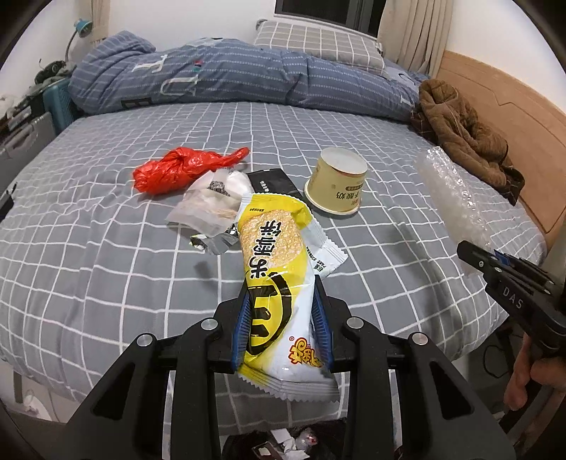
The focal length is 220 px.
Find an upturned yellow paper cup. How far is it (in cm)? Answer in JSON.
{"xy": [336, 184], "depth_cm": 25.9}
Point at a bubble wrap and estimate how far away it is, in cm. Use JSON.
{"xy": [456, 198], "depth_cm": 15.7}
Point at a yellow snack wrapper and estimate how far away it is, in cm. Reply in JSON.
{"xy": [276, 272], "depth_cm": 9.9}
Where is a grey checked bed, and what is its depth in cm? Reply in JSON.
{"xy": [106, 265], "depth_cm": 17.5}
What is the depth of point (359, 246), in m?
0.251
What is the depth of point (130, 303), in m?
0.159
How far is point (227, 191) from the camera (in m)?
0.248
